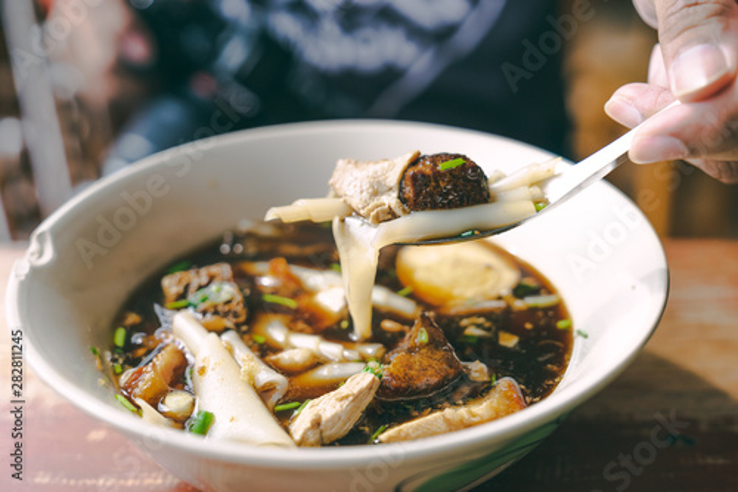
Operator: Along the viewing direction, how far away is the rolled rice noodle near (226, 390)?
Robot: Roughly 30.9 centimeters.
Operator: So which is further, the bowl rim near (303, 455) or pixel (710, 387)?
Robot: It would be pixel (710, 387).
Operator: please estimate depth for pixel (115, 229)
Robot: Somewhere near 36.6 centimeters.
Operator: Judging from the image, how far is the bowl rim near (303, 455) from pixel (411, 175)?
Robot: Close to 11.4 centimeters.
